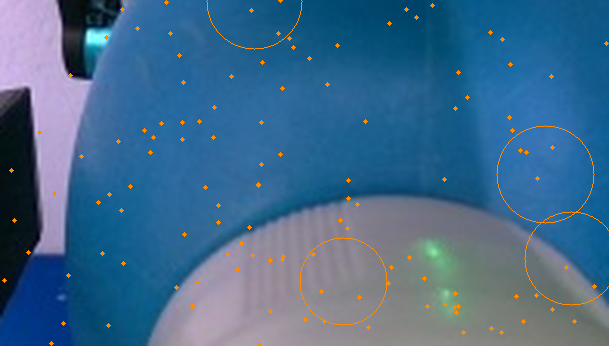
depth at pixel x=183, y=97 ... 6.4 cm
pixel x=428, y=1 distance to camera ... 6.1 cm
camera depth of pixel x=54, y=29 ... 26.7 cm
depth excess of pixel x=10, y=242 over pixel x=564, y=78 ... 3.4 cm
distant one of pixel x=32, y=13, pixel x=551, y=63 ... Pixel x=32, y=13
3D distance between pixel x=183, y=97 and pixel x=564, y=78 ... 3.5 cm
